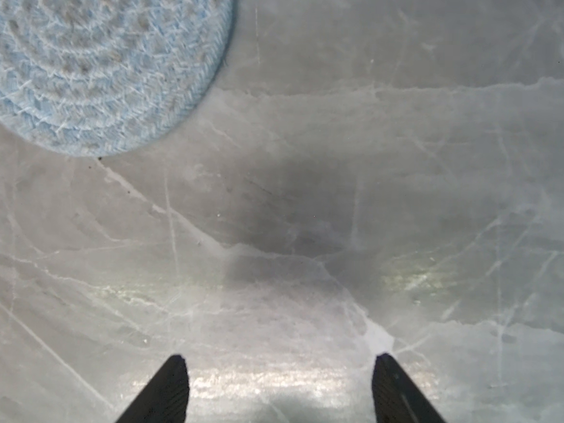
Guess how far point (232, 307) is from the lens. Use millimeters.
That's 126 millimeters.

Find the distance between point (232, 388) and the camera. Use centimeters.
Maybe 13.1 centimeters.

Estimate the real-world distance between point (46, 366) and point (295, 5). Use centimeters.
They're about 16.2 centimeters apart.

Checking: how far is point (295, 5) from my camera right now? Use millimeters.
I'd say 105 millimeters.

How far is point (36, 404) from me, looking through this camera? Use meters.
Its depth is about 0.139 meters.

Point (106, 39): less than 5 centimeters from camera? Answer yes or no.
no

